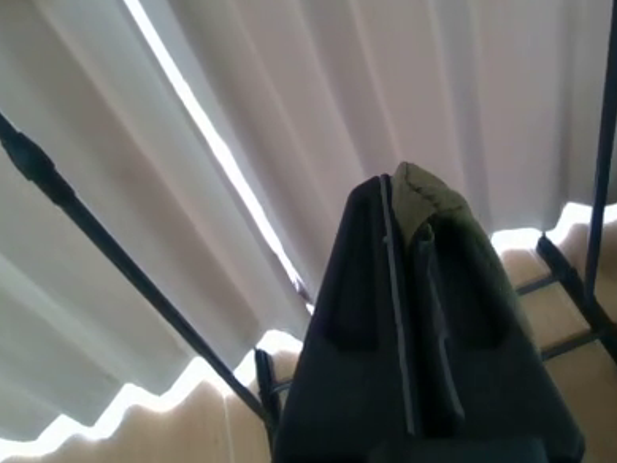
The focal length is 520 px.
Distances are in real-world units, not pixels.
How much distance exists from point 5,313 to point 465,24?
1027 mm

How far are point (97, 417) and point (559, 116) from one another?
130.9 centimetres

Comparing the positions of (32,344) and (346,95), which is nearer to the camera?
(346,95)

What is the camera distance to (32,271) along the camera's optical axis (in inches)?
37.69

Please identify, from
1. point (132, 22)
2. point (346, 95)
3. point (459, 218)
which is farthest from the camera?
point (346, 95)

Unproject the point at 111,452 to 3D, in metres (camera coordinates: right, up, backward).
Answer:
(-0.471, -0.533, -1.318)

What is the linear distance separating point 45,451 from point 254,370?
0.574 meters

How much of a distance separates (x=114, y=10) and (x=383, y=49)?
39.9 cm

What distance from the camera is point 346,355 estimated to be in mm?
82

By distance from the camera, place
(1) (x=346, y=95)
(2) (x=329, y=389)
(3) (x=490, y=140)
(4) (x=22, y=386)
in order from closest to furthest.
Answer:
(2) (x=329, y=389) < (1) (x=346, y=95) < (3) (x=490, y=140) < (4) (x=22, y=386)

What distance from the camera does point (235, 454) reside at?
1208mm

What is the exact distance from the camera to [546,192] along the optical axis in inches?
45.89

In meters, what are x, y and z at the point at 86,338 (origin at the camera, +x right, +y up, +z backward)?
(-0.462, -0.223, -1.143)

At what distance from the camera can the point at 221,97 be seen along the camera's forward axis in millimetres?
782

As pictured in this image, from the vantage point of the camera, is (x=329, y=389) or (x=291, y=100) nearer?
(x=329, y=389)

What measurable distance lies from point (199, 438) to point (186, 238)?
1.700 feet

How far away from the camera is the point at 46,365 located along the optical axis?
1.221 m

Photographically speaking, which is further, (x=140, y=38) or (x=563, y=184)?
(x=563, y=184)

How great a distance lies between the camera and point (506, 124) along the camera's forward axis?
3.268ft

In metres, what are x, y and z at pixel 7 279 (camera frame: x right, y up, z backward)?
(-0.537, -0.085, -0.986)

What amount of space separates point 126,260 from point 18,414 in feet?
2.642

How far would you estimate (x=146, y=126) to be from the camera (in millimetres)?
845

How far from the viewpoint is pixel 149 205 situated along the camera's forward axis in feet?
3.134
